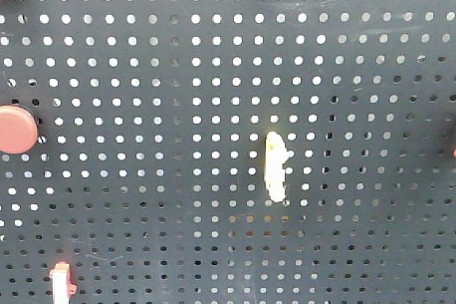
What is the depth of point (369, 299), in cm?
48.1
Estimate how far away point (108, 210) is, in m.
0.433
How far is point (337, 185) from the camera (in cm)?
42.6
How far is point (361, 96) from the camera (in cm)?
39.3
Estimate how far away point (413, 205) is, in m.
0.440
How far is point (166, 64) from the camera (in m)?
0.377
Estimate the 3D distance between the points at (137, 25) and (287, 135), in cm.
14.6
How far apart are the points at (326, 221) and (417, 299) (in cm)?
13.2
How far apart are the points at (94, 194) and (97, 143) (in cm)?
4.9
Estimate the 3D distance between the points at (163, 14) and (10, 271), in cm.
27.6
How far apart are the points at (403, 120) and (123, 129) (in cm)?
23.0
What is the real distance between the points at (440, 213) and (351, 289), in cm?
10.8
